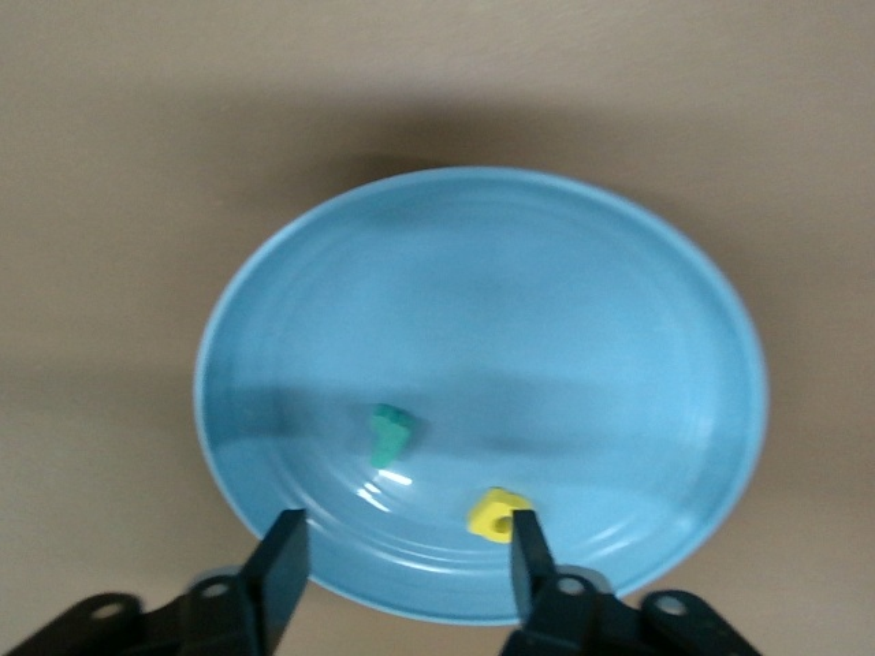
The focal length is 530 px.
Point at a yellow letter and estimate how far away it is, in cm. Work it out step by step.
Location: (499, 514)
Edges: (482, 538), (511, 492)
Apparent span = √((511 − 482)² + (538 − 492)²) = 54 px
Real span ≈ 2.4 cm
Depth = focal length × real span / apparent span = 530 × 2.4 / 54 = 23.6 cm
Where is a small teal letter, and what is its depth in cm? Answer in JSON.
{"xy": [393, 432], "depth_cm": 20.5}
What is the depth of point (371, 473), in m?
0.223
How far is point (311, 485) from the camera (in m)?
0.222
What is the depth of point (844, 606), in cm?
25.5
